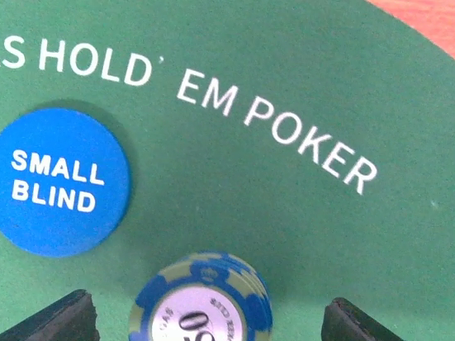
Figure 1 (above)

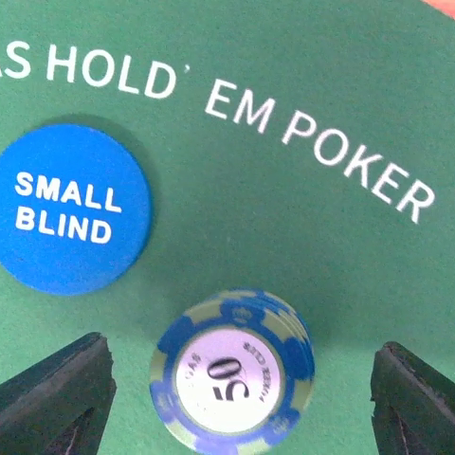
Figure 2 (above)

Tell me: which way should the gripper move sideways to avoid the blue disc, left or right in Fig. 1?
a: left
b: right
b
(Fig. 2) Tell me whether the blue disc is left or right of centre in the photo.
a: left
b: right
a
